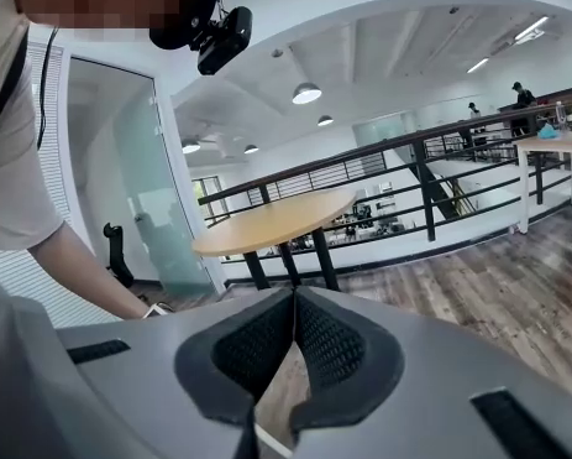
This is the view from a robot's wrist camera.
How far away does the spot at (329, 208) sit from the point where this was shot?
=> It's roughly 813 millimetres from the lens.
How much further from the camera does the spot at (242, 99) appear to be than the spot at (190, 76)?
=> 3030 millimetres, approximately.
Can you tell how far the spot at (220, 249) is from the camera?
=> I'd say 749 millimetres.
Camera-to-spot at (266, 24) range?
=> I'd say 1049 millimetres.
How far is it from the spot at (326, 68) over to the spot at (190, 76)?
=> Roughly 4672 millimetres in a straight line.
